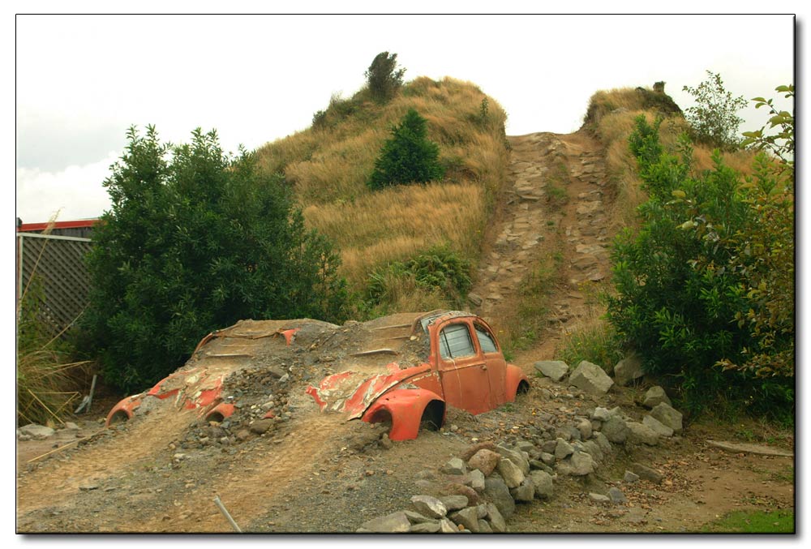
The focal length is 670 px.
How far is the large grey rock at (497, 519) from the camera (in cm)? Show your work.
Edges: (487, 503), (502, 531)
Real size ~ 25.4 cm
Size in pixels = sqrt((502 - 487)**2 + (531 - 503)**2) = 32 px
Distance from the camera = focal length * real size / size in pixels = 670 * 25.4 / 32 = 531.8 cm
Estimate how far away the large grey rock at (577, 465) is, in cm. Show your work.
Edges: (558, 462), (597, 466)
Real size ~ 41.2 cm
Size in pixels = sqrt((597 - 558)**2 + (466 - 462)**2) = 39 px
Distance from the camera = focal length * real size / size in pixels = 670 * 41.2 / 39 = 707.8 cm
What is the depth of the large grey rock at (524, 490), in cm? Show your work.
Edges: (510, 491), (535, 491)
Real size ~ 22.1 cm
Size in pixels = 535 - 510 = 25 px
Distance from the camera = focal length * real size / size in pixels = 670 * 22.1 / 25 = 592.3 cm
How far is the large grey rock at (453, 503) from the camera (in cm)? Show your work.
Edges: (443, 504), (468, 499)
Real size ~ 19.3 cm
Size in pixels = sqrt((468 - 443)**2 + (504 - 499)**2) = 25 px
Distance from the camera = focal length * real size / size in pixels = 670 * 19.3 / 25 = 517.2 cm
